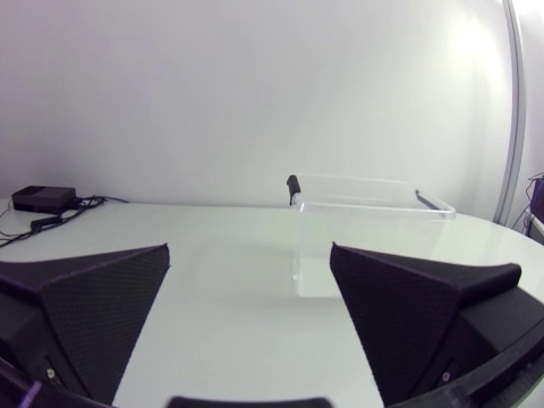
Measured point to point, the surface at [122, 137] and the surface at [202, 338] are 64 cm apart.
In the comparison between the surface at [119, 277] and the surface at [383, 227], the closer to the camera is the surface at [119, 277].
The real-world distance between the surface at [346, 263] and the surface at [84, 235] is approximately 65 cm.
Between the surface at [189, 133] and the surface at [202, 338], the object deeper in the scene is the surface at [189, 133].
